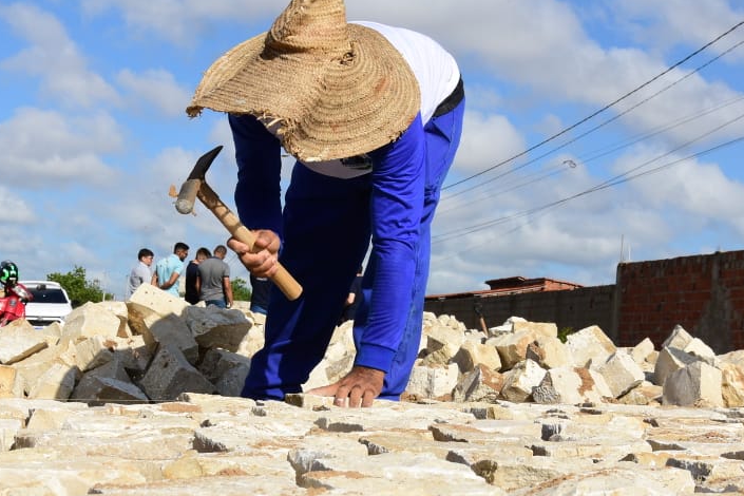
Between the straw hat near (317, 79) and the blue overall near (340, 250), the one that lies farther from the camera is the blue overall.
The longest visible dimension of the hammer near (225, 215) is 0.4 meters.
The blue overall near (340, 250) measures 0.5 meters across.
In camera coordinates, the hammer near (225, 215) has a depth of 3.7 meters.
